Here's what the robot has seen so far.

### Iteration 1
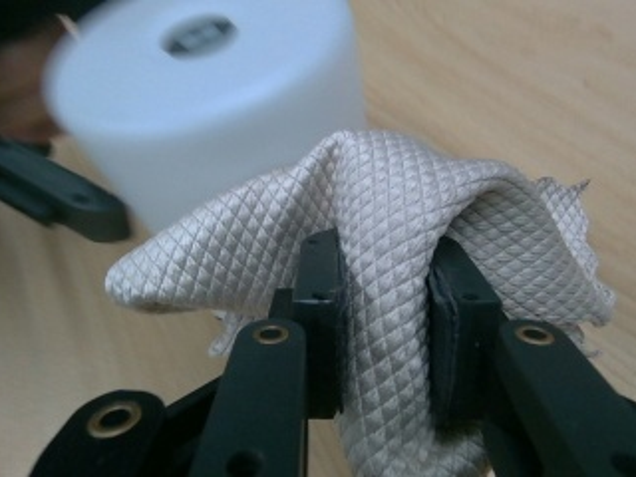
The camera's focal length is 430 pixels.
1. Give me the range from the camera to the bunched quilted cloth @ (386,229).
86 millimeters
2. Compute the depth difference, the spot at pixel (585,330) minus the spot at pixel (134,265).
66 millimeters
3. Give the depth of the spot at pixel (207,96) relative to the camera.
101 millimeters

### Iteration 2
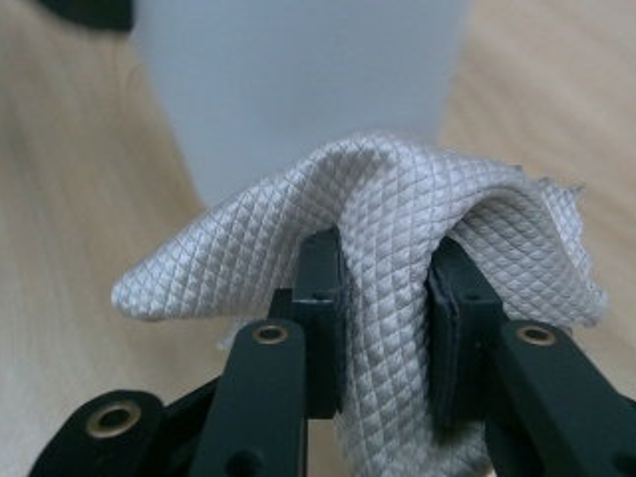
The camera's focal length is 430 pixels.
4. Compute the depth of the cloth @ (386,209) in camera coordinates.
87 millimeters
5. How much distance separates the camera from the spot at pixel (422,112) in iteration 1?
260 millimeters
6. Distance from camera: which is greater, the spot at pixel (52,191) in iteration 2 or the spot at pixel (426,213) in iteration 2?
The spot at pixel (52,191) in iteration 2
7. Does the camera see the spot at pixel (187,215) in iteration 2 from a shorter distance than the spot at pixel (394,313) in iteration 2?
No
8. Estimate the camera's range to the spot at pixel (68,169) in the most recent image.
187 millimeters
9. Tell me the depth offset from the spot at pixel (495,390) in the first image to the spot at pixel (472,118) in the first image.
179 millimeters
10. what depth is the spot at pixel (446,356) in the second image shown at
74 millimeters
